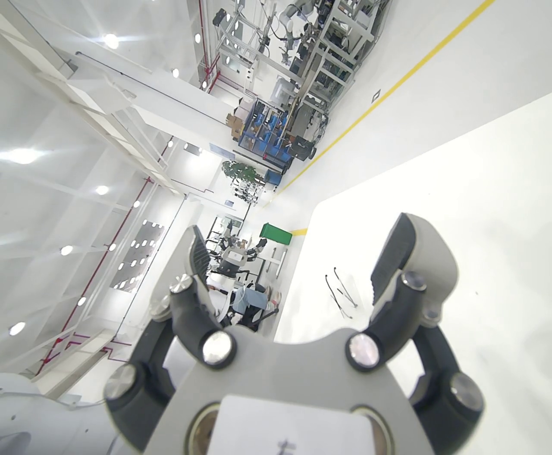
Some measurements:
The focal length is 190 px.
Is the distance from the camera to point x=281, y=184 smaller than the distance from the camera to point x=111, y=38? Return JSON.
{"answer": false}

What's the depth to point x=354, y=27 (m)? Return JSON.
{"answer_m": 2.89}

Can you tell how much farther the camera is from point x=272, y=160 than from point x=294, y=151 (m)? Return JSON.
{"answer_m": 1.11}

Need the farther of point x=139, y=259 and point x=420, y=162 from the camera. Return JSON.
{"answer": "point x=139, y=259"}

